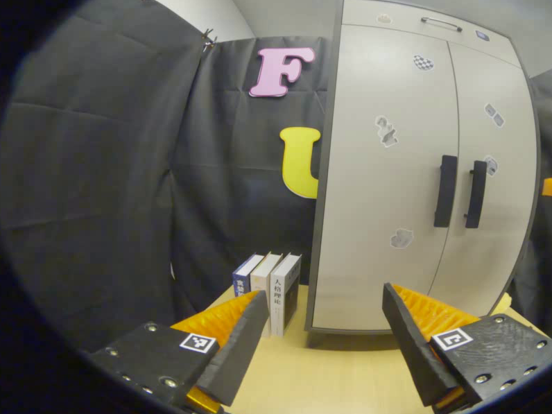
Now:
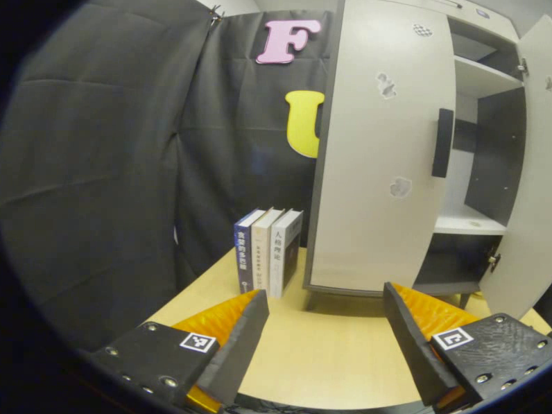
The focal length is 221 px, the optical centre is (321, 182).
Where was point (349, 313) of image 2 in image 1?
[352, 350]
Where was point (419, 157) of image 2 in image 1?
[420, 206]
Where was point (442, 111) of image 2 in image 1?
[445, 157]
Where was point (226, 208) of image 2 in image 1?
[223, 249]
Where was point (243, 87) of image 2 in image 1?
[237, 122]
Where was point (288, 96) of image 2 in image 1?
[283, 132]
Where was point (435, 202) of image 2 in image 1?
[436, 252]
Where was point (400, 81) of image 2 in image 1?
[400, 124]
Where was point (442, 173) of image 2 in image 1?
[445, 225]
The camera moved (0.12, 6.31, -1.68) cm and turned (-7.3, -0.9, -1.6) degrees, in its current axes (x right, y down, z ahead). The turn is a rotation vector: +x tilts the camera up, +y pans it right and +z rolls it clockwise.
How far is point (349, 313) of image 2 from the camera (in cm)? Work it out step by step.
Match in image 1: (352, 350)
Lens distortion: too large to triangulate
Depth ≈ 58.8 cm
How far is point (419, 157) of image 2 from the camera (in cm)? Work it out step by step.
Match in image 1: (420, 206)
Lens distortion: too large to triangulate
Depth ≈ 41.8 cm
